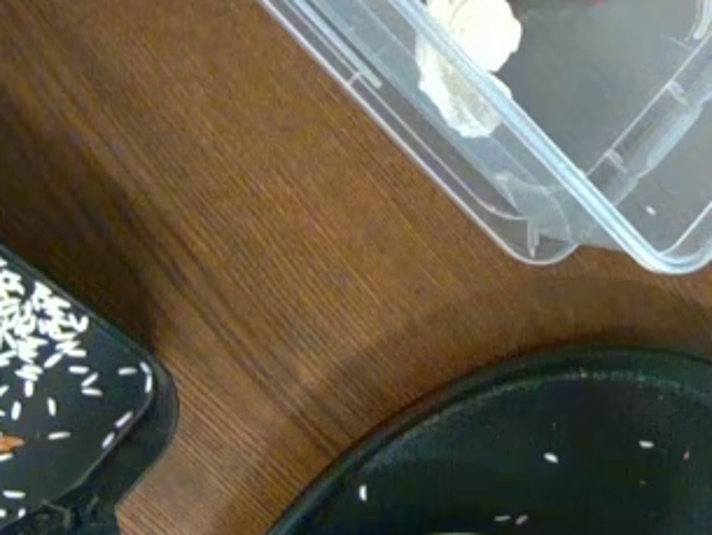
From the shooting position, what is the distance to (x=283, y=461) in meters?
0.32

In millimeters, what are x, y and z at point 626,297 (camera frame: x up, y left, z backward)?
(-15, -128, -345)

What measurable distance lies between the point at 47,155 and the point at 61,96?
2.2 centimetres

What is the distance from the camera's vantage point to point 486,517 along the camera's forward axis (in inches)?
13.01

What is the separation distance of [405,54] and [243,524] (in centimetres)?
19.5

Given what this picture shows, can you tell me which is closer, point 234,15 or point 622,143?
point 234,15

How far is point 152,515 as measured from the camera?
1.009ft

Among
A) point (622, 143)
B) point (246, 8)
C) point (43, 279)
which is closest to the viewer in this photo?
point (43, 279)

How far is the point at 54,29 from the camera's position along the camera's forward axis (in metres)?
0.29

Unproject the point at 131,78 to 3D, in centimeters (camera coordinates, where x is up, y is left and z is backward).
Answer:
(7.1, 8.1, -30.0)

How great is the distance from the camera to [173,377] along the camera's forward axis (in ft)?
1.01

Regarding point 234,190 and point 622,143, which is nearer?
point 234,190

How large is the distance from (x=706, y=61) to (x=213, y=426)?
10.79 inches

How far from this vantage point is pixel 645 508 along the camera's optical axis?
1.136 feet

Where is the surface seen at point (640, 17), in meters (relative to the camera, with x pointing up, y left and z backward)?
(0.118, -0.133, -0.337)

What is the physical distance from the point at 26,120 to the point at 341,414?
16.0 cm

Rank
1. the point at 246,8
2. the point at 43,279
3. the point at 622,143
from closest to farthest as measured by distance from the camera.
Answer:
the point at 43,279 → the point at 246,8 → the point at 622,143

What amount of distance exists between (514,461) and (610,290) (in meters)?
0.09

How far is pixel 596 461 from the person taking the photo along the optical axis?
34.0 centimetres

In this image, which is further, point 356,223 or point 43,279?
point 356,223

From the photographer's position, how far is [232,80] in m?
0.31

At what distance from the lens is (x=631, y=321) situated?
1.133 feet

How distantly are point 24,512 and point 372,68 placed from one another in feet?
0.68
